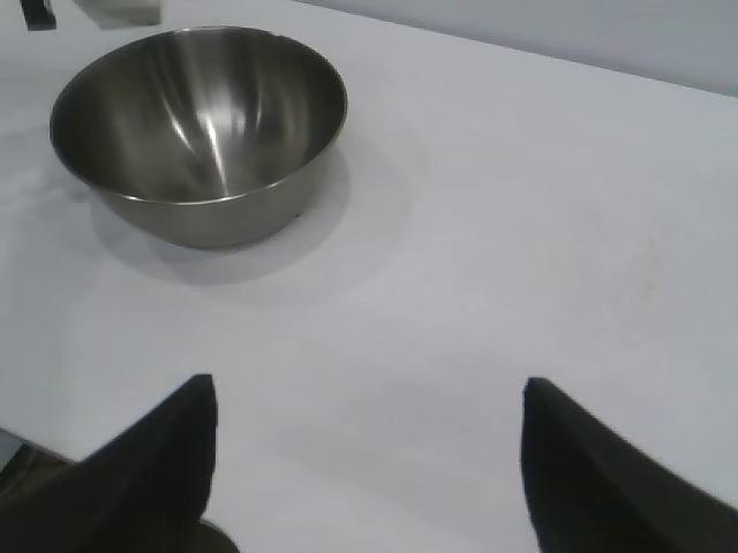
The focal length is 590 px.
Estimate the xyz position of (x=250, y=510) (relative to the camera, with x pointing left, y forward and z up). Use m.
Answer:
(0.049, 0.241, -0.100)

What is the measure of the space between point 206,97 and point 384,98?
0.125 m

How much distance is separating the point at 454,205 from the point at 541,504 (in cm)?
26.2

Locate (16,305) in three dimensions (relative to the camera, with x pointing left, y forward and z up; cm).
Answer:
(17.7, 29.7, -2.1)

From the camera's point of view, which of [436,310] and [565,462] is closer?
[565,462]

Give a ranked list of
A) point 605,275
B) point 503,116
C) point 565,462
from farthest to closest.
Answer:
point 503,116 > point 605,275 > point 565,462

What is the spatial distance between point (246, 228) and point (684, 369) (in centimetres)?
22.7

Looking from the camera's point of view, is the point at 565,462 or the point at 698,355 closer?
the point at 565,462

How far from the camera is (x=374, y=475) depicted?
0.252 m

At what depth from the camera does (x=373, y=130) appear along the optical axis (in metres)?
0.399

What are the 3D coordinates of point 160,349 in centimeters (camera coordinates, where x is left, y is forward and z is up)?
(10.2, 28.5, -4.1)

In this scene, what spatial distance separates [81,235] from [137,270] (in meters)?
0.043

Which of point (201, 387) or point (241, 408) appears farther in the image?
point (241, 408)

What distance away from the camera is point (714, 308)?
32.0cm

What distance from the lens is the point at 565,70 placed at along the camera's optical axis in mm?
459

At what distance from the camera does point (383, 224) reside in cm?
34.5

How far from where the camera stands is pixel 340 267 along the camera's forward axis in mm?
322

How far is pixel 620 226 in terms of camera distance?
355 mm

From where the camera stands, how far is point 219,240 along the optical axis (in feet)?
0.984

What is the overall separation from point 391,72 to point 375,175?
11.6 cm

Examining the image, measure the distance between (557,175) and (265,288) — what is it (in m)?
0.200

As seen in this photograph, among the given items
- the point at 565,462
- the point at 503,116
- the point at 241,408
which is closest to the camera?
the point at 565,462

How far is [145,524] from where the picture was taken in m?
0.087
